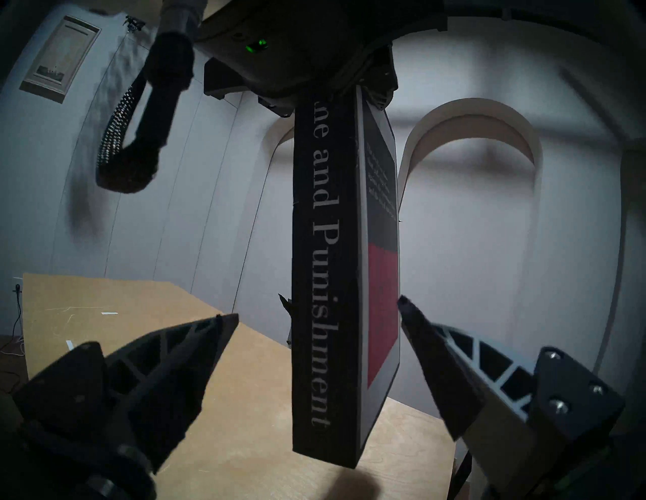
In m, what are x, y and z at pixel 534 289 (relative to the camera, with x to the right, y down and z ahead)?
(1.070, 0.192, 1.079)

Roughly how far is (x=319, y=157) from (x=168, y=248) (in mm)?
2317

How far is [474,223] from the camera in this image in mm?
1424

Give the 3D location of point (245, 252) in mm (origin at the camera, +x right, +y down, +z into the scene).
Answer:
(-697, 10, 2284)

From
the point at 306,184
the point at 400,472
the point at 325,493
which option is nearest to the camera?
the point at 306,184

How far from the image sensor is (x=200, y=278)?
229.2cm

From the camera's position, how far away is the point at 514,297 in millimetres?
1260

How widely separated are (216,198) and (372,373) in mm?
2445

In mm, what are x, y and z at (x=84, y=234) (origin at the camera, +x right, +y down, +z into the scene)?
(-1638, -119, 1454)

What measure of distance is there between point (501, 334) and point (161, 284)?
1.756m

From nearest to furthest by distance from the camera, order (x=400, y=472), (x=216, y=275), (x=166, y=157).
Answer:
(x=400, y=472) < (x=166, y=157) < (x=216, y=275)

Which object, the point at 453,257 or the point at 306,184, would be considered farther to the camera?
the point at 453,257

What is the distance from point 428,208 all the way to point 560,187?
2.474 feet

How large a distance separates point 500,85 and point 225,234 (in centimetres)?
234.5

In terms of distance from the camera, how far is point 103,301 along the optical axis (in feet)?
2.134

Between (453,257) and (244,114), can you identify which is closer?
(453,257)

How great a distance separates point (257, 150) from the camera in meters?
2.123

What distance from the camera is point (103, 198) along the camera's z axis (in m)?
1.518

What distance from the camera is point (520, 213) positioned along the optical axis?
1.296 meters

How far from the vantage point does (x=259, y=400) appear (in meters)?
0.445

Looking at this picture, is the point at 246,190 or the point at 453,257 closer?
the point at 453,257

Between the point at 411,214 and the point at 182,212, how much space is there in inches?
74.36

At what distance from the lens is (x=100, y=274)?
160.0cm
